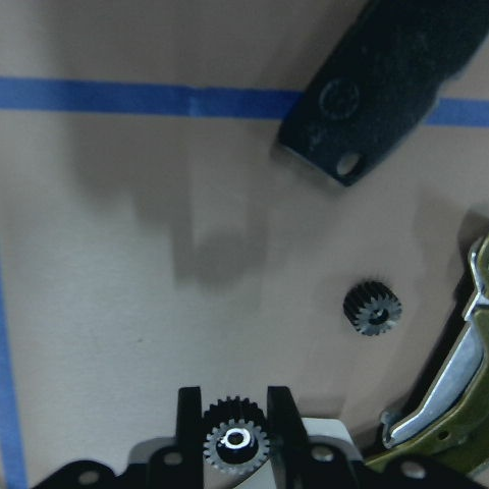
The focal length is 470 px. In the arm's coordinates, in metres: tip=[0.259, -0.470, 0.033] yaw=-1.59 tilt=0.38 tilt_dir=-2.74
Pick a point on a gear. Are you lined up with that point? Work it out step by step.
Gear: at (372, 308)
Spot straight below the gripper: (234, 415)
Gap right in the picture ≈ 0.067 m
Gap up in the picture ≈ 0.011 m
Picture right, in the arm's axes = (cos(yaw), sin(yaw)) = (cos(-1.59), sin(-1.59)) = (-0.019, -1.000)
Picture up, in the arm's axes = (-sin(yaw), cos(yaw)) = (1.000, -0.019)
Move = gap right × picture right + gap up × picture up = 0.067 × (-0.019, -1.000) + 0.011 × (1.000, -0.019) = (0.010, -0.067) m
Target = tip + move = (0.259, -0.470) + (0.010, -0.067) = (0.269, -0.537) m
Length of the move = √(0.010² + (-0.067)²) = 0.068 m
Lined up (within 0.02 m)? 0.068 ≥ 0.02, so no
